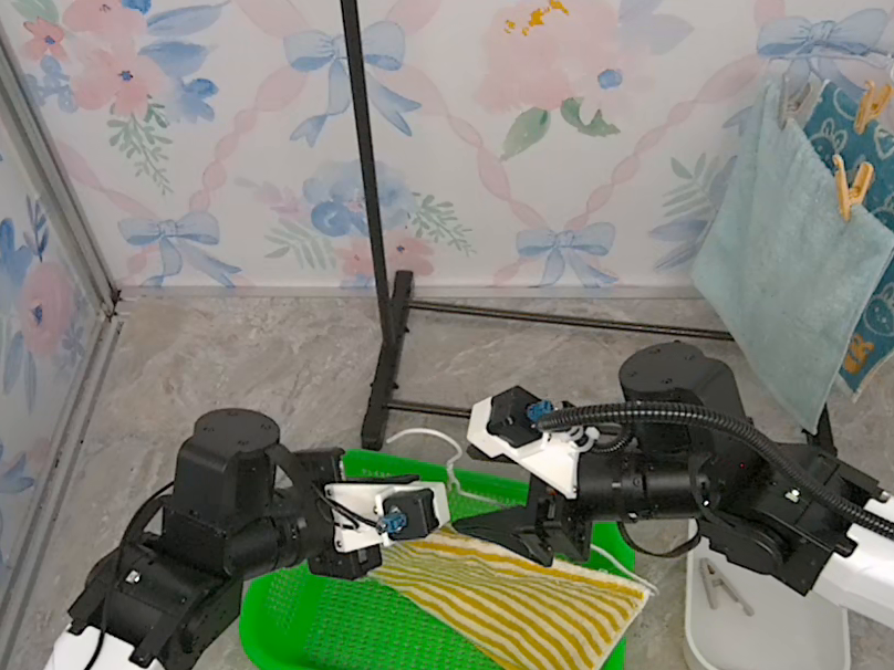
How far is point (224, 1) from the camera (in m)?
0.94
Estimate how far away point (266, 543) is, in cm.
58.7
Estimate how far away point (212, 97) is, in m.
1.03
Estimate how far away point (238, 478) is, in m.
0.54
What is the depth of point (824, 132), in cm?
91.6
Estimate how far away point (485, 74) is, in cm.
100.8
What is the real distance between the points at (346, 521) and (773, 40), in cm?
76.7
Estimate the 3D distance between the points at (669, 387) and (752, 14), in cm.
63.9
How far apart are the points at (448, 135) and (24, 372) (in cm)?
62.7
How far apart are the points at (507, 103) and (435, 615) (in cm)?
62.8
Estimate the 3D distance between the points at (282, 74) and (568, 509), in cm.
68.3
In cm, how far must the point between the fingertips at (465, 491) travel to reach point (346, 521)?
10.0
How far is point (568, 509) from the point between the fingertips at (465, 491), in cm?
10.6
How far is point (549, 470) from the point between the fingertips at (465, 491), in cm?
11.2
